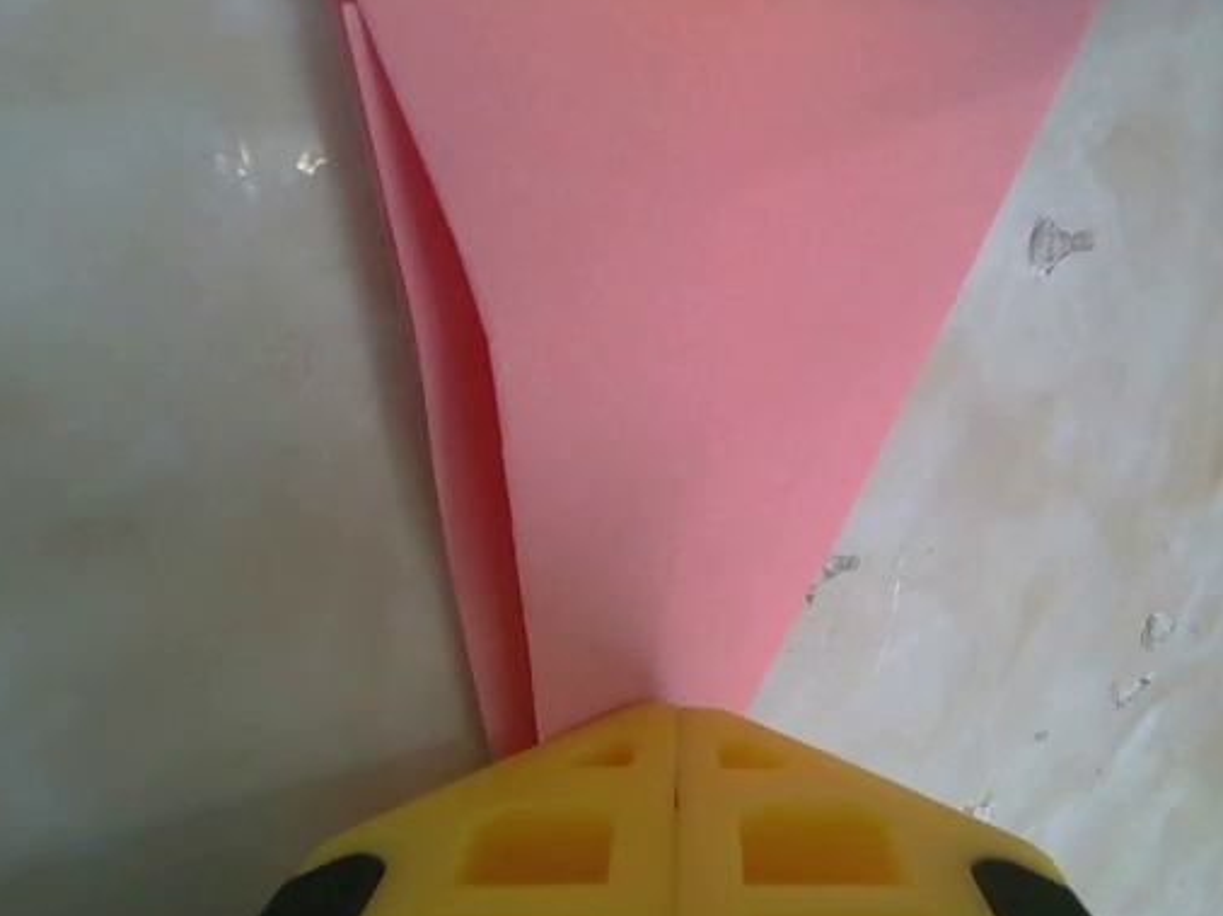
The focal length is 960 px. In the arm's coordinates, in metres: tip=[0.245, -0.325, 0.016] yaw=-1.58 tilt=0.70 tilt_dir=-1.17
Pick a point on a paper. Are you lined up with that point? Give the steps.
Paper: pixel (711, 257)
Spot straight below the gripper: (662, 744)
Offset right in the picture ≈ 0.005 m
Offset up in the picture ≈ 0.048 m
Picture right, in the arm's axes = (cos(yaw), sin(yaw)) = (cos(-1.58), sin(-1.58)) = (-0.009, -1.000)
Picture up, in the arm's axes = (-sin(yaw), cos(yaw)) = (1.000, -0.009)
Move = offset right * picture right + offset up * picture up = 0.005 * (-0.009, -1.000) + 0.048 * (1.000, -0.009) = (0.048, -0.005) m
Target = tip + move = (0.245, -0.325) + (0.048, -0.005) = (0.293, -0.330) m
Length of the move = sqrt(0.048^2 + (-0.005)^2) = 0.048 m
Lined up (within 0.02 m)? 0.048 >= 0.02, so no
